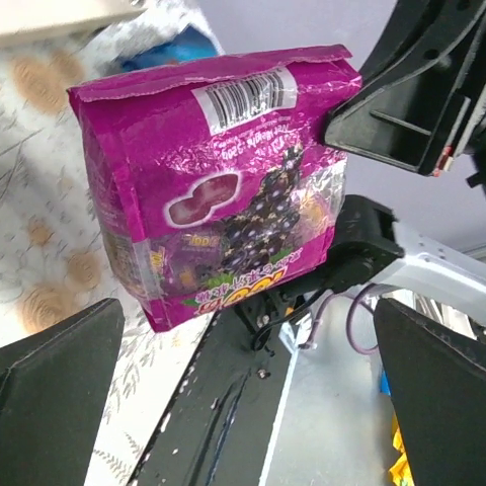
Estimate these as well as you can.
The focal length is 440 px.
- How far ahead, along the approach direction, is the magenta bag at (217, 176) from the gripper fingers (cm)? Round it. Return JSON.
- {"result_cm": 7}
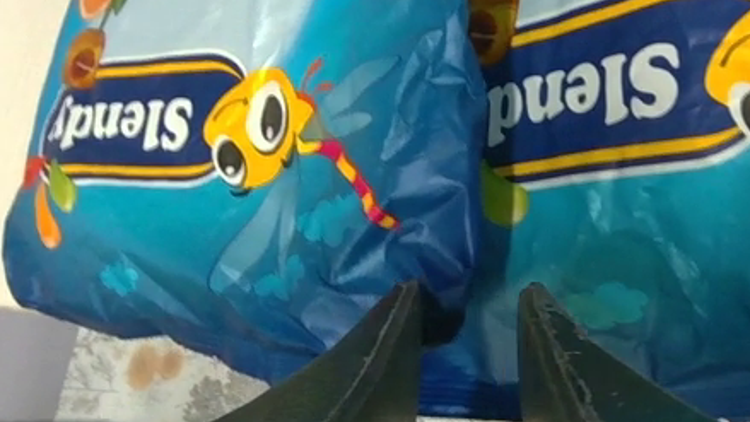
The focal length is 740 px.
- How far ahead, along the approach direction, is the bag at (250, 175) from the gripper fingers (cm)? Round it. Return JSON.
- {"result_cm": 5}
